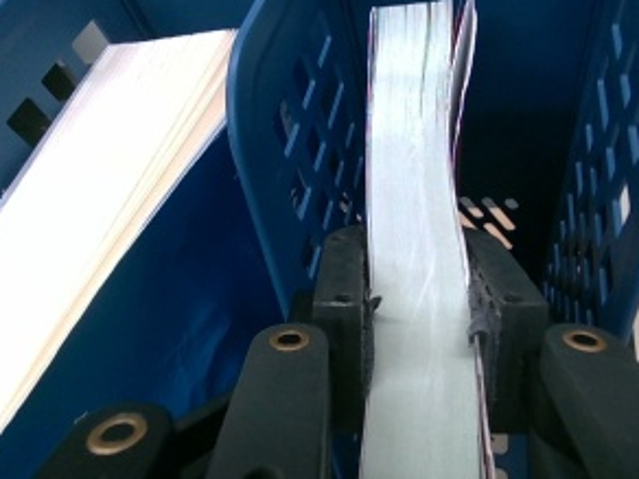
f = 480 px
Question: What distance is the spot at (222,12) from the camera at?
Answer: 17.4 cm

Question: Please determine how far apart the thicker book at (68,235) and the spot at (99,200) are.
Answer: 1.2 cm

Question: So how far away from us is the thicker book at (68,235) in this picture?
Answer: 12.3 cm

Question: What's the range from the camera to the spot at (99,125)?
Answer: 14.7 cm

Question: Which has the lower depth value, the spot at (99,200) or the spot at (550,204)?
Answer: The spot at (99,200)

